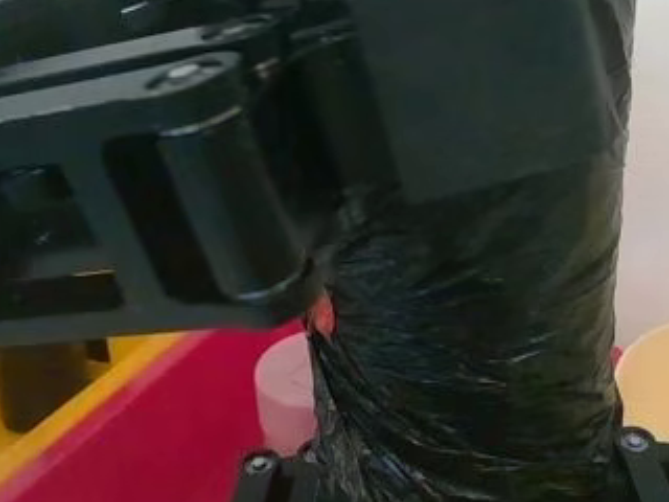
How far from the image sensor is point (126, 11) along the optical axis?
0.337ft

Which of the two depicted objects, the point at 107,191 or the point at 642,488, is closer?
the point at 107,191

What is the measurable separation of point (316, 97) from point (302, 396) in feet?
0.755

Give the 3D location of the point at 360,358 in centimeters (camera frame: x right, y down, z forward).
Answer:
(0.4, 1.4, 11.2)

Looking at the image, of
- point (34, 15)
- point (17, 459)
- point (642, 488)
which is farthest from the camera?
point (17, 459)

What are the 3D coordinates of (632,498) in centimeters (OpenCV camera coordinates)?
(5.0, 4.2, 13.5)

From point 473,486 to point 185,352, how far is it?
0.247 metres

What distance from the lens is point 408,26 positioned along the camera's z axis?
7.4 centimetres

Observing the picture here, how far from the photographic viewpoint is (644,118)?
38.5 cm

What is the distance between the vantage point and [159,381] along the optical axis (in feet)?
1.118

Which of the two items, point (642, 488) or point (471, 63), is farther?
point (642, 488)

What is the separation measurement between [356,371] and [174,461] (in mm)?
263

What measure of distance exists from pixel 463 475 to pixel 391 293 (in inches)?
1.32

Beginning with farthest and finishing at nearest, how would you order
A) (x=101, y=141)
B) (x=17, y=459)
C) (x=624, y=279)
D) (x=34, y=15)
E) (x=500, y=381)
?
(x=624, y=279)
(x=17, y=459)
(x=500, y=381)
(x=34, y=15)
(x=101, y=141)

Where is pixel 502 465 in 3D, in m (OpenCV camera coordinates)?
(0.024, 0.031, 0.118)

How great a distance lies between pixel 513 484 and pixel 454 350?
0.027 metres

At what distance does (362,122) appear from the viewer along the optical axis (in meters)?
0.078

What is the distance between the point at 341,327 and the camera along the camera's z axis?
11.0 cm

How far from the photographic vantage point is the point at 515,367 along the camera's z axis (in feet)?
0.360

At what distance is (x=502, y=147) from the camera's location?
7.7 cm

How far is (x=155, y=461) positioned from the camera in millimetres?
346

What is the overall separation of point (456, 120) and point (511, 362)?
0.145 ft

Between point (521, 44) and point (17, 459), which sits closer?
point (521, 44)
